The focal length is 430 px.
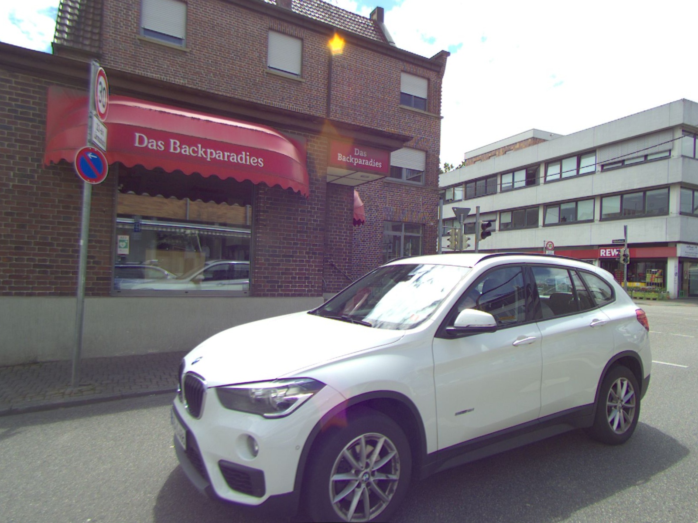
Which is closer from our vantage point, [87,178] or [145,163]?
[87,178]

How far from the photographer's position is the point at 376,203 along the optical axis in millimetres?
16651

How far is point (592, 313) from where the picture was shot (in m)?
3.64

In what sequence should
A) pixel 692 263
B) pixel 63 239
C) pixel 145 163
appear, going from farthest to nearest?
1. pixel 692 263
2. pixel 63 239
3. pixel 145 163

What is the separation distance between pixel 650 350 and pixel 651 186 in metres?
31.4

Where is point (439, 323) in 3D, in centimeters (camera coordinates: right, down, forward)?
(64, 42, 302)

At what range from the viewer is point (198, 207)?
675 inches

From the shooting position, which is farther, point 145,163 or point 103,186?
point 103,186

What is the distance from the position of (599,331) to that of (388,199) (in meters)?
13.7

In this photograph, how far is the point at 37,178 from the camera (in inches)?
237

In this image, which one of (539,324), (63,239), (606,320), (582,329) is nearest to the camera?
(539,324)

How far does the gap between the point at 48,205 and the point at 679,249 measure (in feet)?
110

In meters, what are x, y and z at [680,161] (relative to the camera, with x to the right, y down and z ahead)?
(21.20, -6.18, 27.55)

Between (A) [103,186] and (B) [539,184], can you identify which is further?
(B) [539,184]

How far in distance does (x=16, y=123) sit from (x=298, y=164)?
13.0ft

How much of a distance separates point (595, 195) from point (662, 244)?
6.33 meters

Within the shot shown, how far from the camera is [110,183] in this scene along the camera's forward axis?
21.7 ft

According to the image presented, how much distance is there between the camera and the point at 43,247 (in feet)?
19.9

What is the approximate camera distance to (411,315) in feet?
11.2

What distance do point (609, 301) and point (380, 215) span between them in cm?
1313

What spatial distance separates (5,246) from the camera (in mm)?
5898

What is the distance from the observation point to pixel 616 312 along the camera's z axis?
385cm

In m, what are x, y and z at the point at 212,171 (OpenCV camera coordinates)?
(-2.34, -1.49, 7.36)
